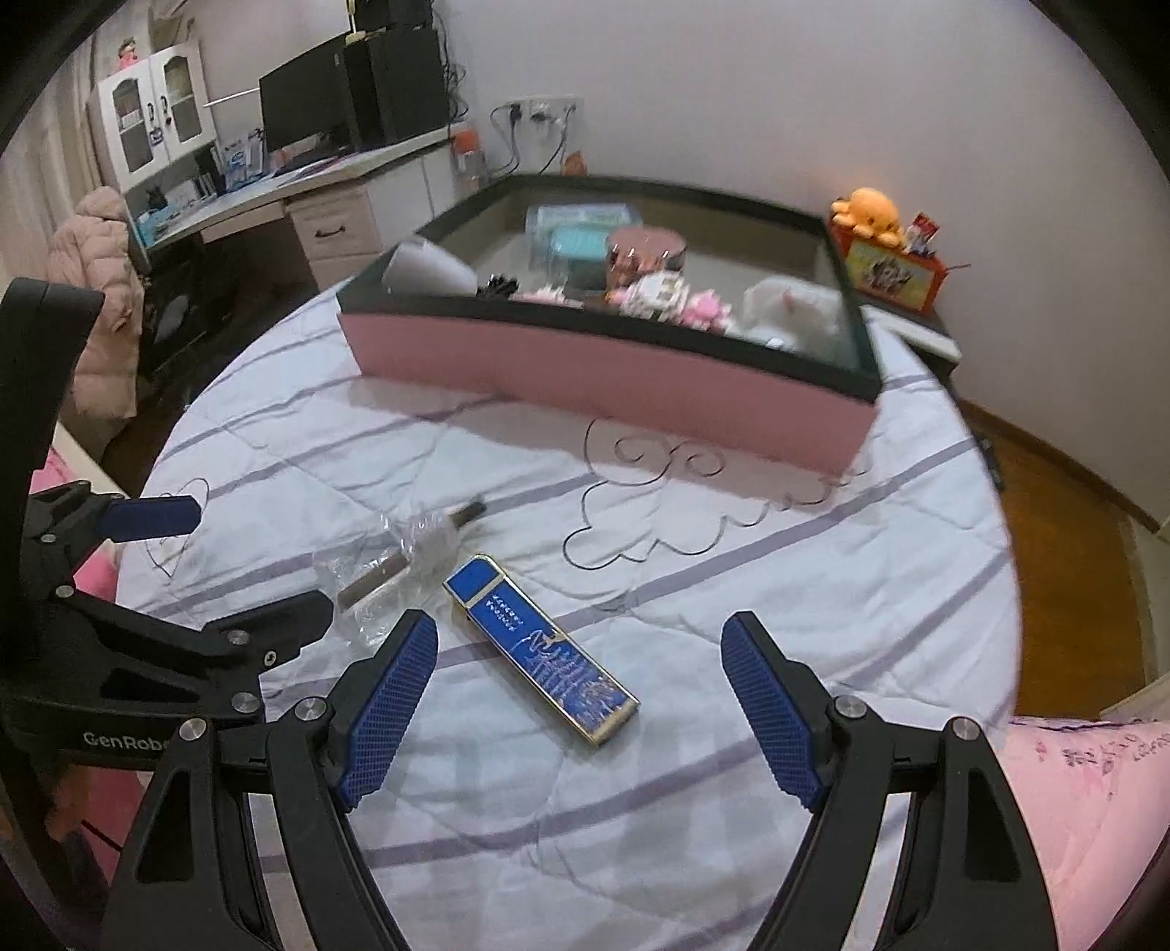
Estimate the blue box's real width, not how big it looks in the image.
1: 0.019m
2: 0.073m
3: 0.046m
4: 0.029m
1
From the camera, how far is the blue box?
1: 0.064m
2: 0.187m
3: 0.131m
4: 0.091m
3
